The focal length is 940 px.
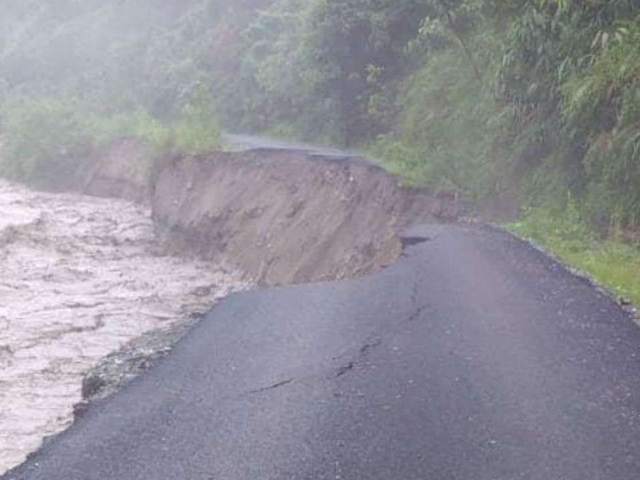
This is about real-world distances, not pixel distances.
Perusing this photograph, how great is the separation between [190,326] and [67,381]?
81.4 inches

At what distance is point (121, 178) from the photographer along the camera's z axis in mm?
31331

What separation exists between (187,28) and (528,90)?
32.9 m

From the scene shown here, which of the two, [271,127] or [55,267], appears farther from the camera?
[271,127]

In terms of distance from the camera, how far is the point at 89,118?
128ft

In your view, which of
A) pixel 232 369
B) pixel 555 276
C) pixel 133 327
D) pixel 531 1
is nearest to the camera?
pixel 232 369

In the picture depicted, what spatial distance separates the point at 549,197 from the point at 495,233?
1893 mm

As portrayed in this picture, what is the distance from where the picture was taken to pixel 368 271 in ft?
50.7

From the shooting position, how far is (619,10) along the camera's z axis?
15.0 m

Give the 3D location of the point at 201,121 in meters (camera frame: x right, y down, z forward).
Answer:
(-3.38, -3.38, 26.89)

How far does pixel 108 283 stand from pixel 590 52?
959 cm

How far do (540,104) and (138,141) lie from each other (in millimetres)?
18338

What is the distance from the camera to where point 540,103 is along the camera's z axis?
1675 cm

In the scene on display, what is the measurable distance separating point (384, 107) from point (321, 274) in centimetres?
967

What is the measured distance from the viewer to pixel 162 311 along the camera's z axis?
15548mm

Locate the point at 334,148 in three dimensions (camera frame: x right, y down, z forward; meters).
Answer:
(0.40, -2.56, 26.36)

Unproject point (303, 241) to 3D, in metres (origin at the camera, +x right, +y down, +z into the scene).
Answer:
(-0.33, 0.02, 18.61)

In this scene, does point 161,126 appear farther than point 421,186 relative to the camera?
Yes

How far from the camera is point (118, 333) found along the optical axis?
45.3 feet

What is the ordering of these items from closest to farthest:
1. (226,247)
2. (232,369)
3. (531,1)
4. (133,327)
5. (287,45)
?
1. (232,369)
2. (133,327)
3. (531,1)
4. (226,247)
5. (287,45)

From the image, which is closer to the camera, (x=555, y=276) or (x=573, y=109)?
(x=555, y=276)

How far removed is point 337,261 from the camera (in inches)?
674

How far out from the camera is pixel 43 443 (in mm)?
7209
